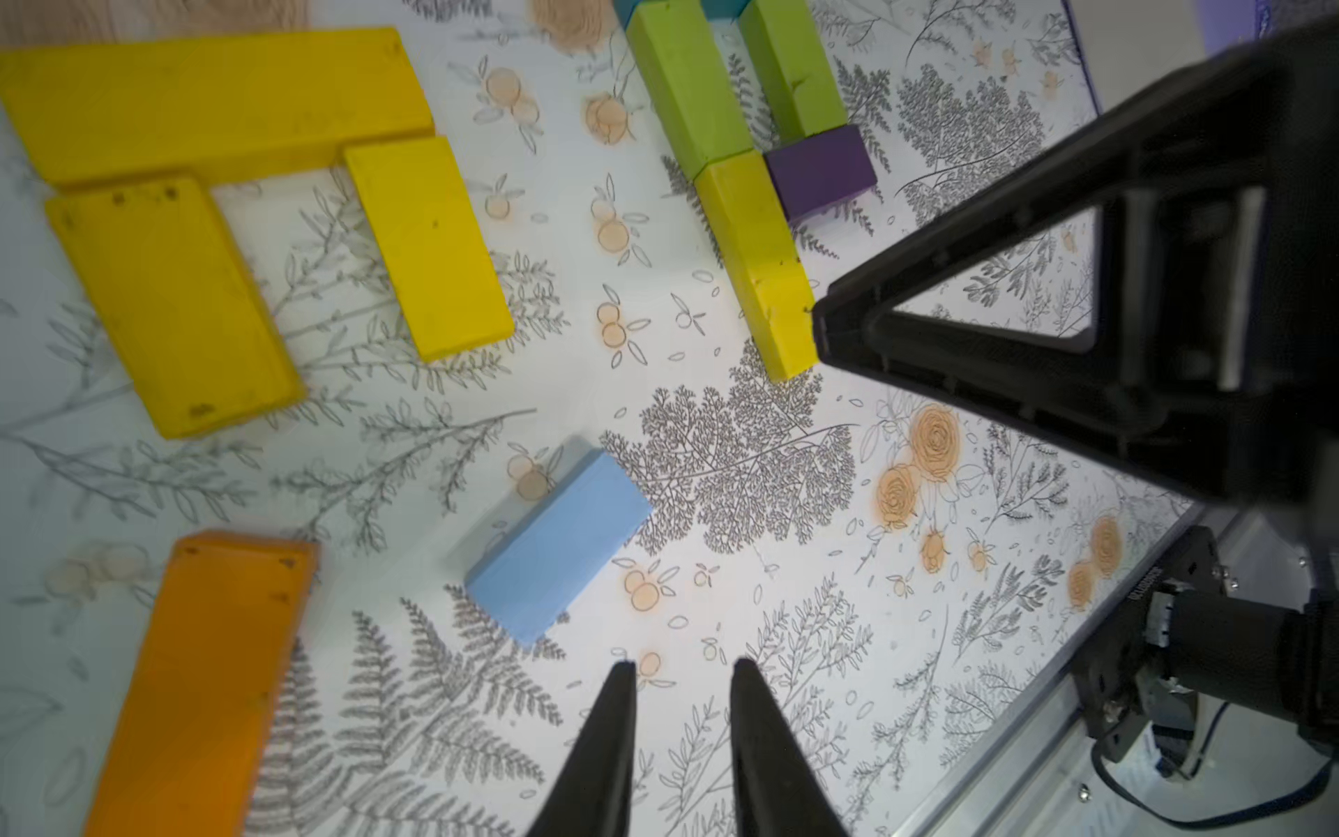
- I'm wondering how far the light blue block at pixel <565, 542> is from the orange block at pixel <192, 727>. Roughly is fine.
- About 99 mm
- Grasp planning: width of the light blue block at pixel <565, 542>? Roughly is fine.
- About 29 mm
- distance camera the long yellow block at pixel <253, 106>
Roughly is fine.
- About 131 mm
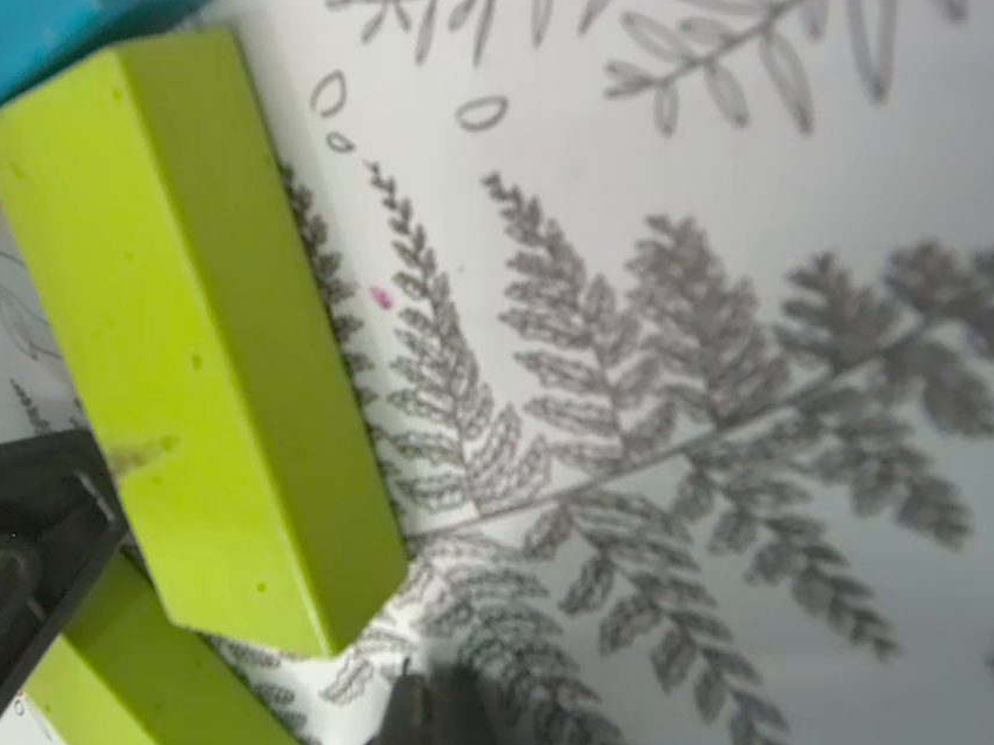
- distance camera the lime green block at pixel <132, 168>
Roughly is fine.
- About 71 mm
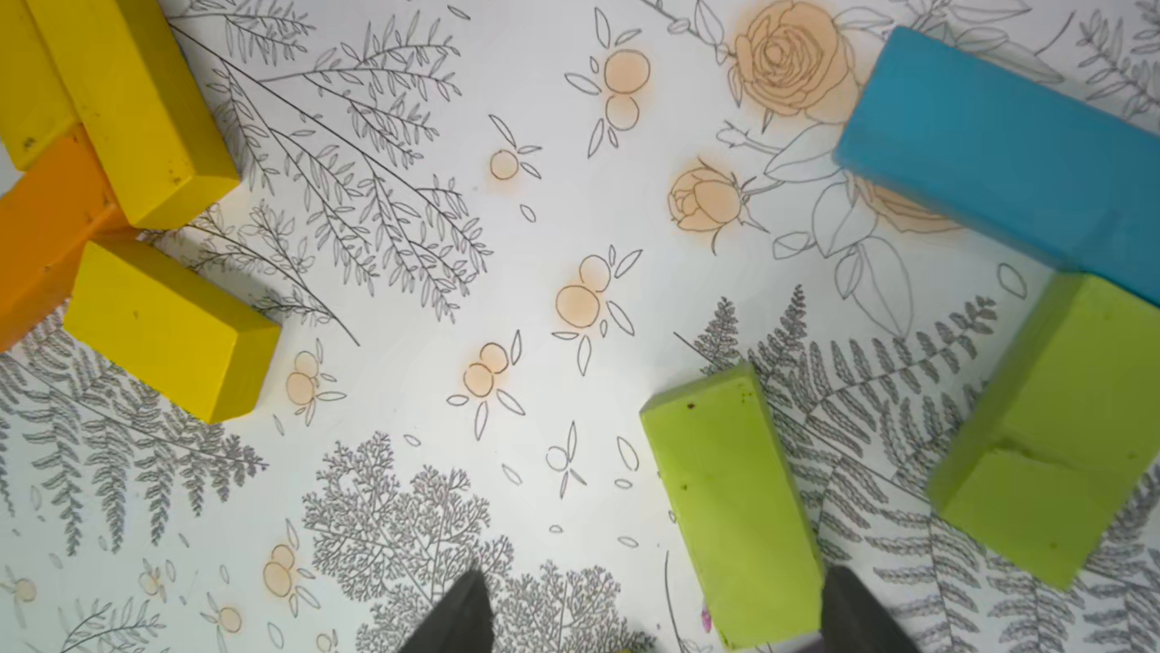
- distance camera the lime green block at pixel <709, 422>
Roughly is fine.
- About 134 mm
